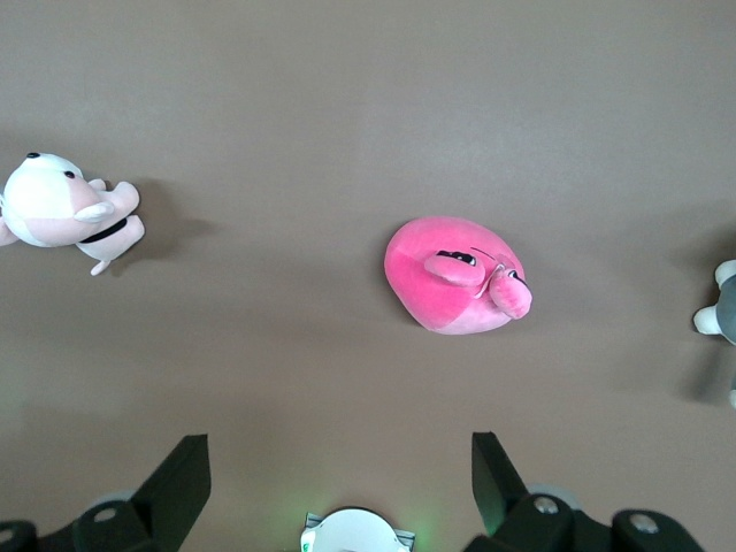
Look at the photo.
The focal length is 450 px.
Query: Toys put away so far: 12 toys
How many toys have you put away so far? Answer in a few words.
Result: 12 toys
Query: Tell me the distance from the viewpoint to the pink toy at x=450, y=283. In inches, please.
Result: About 19.8 in.
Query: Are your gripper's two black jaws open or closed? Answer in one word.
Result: Open
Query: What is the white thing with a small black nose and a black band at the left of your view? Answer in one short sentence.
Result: It is a plush animal toy.
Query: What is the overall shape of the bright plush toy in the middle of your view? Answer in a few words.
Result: Rounded, like a plump blob
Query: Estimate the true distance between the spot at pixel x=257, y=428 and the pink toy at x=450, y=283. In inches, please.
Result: About 17.0 in.
